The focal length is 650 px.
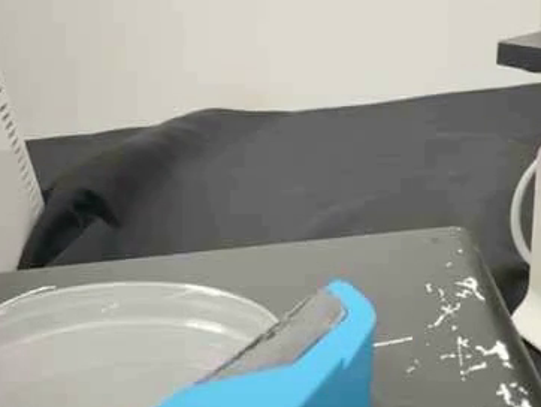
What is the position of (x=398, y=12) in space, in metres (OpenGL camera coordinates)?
(0.148, 0.220, -0.758)

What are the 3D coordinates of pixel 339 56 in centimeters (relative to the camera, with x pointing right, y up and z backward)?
(8.4, 17.7, -79.1)

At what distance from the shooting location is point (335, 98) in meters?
0.815

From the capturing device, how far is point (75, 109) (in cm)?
87.8

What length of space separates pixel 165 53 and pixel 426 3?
1.047 ft

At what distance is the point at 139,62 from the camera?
83.6cm

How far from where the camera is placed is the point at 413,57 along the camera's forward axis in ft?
2.542

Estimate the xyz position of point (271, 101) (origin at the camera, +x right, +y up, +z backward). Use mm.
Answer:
(2, 129, -831)

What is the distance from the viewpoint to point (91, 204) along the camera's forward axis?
54.8cm

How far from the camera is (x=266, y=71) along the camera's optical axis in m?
0.815

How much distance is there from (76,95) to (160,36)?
13.9cm

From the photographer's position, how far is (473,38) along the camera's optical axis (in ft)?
2.466

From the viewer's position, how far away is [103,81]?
855 millimetres

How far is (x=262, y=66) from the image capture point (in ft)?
2.670
